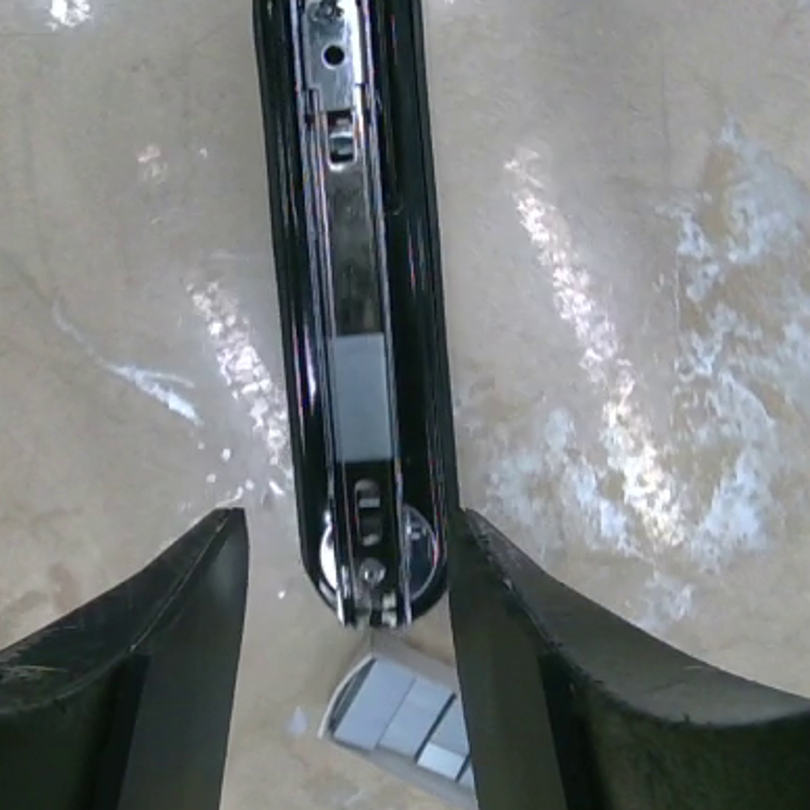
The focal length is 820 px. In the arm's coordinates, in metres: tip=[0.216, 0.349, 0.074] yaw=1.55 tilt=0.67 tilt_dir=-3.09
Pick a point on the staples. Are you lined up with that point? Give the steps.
Staples: pixel (399, 719)
Spot straight below the gripper: (353, 485)
Gap right in the picture ≈ 0.012 m
Gap up in the picture ≈ -0.075 m
Picture right, in the arm's axes = (cos(yaw), sin(yaw)) = (cos(1.55), sin(1.55)) = (0.021, 1.000)
Picture up, in the arm's axes = (-sin(yaw), cos(yaw)) = (-1.000, 0.021)
Move = gap right * picture right + gap up * picture up = 0.012 * (0.021, 1.000) + (-0.075) * (-1.000, 0.021) = (0.075, 0.010) m
Goal = tip + move = (0.216, 0.349) + (0.075, 0.010) = (0.291, 0.359) m
Length of the move = sqrt(0.075^2 + 0.010^2) = 0.076 m
Lined up (within 0.02 m)? 0.076 >= 0.02, so no
